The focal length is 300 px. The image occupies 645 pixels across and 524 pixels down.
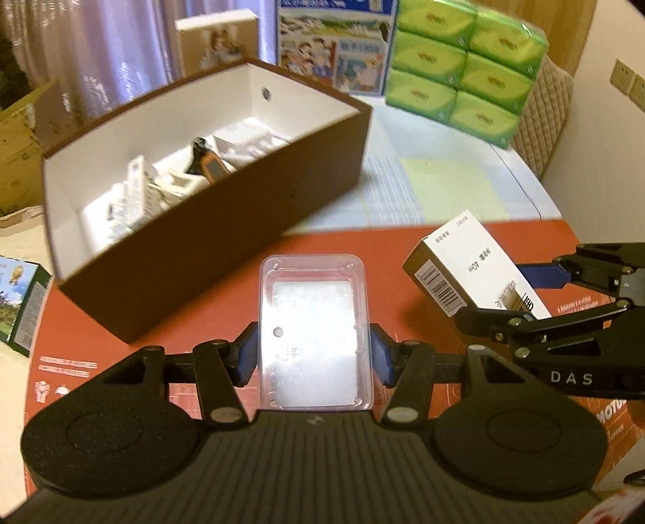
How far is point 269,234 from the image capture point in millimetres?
313

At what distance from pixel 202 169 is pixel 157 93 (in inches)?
5.16

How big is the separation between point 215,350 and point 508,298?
181 millimetres

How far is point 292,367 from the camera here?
0.425 feet

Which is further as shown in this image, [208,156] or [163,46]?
[163,46]

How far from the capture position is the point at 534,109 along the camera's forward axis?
0.609 m

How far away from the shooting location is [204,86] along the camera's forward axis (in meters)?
0.370

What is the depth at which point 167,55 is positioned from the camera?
1059mm

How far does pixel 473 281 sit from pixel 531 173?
1.475ft

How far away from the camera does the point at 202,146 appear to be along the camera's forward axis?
0.395 metres

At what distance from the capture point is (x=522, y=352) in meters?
0.106

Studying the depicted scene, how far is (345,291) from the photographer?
14.8cm

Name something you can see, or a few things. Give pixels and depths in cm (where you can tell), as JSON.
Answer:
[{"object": "pale checked cloth", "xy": [443, 185], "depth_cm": 40.2}, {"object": "small green box", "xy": [22, 302]}, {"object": "blue milk carton case", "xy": [335, 44], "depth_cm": 46.5}, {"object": "open brown box", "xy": [225, 250], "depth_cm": 27.4}, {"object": "red mat", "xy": [355, 246], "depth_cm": 33.2}, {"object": "clear plastic case", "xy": [313, 323]}]

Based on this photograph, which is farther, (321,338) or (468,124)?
(468,124)

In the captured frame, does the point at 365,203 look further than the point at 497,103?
No

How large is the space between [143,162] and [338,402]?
1.222ft

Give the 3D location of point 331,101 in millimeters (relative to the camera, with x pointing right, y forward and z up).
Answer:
(20, 331, 186)

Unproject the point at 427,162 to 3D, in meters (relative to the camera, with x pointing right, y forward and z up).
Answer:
(0.176, 0.431, 0.144)
